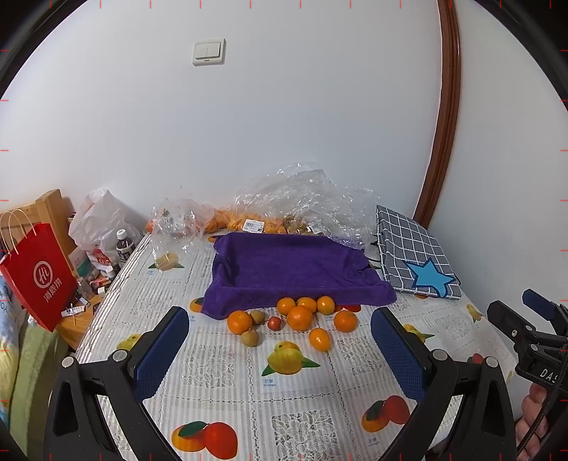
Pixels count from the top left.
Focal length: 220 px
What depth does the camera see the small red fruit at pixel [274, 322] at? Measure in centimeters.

Approx. 34.1cm.

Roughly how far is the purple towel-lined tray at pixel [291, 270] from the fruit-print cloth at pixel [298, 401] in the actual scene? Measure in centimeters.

Approx. 29.4cm.

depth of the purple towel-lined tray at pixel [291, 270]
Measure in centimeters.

Approx. 48.9cm.

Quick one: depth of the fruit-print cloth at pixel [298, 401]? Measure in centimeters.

Approx. 23.9cm.

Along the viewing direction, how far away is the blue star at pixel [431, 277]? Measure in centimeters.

Approx. 47.2cm.

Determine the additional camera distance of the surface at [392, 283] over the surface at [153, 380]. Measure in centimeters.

Approx. 38.3cm.

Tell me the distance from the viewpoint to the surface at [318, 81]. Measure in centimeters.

Approx. 49.2cm.

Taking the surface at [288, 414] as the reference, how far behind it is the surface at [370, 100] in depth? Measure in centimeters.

Approx. 30.6cm.

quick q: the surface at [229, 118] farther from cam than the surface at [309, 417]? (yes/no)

Yes.

